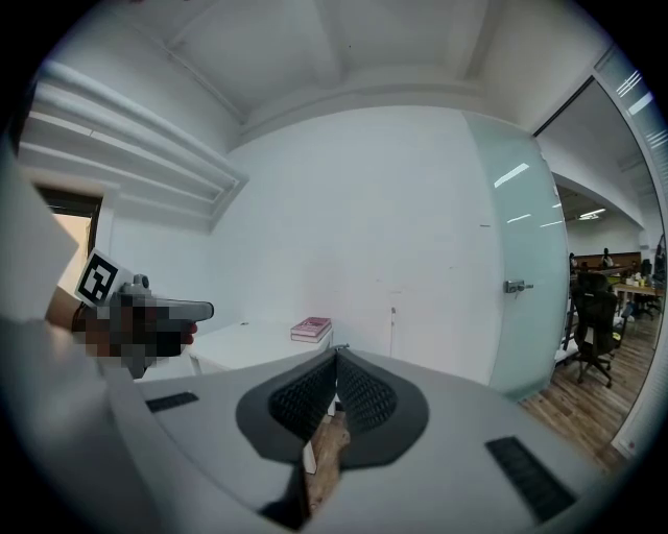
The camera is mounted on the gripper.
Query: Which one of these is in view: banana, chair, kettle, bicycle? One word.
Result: Chair
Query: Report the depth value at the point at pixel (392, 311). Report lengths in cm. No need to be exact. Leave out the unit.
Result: 98
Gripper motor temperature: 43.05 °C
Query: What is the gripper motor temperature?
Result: 43.05 °C
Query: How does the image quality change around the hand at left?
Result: It's pixelated
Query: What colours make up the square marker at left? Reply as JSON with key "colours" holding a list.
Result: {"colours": ["black", "white"]}
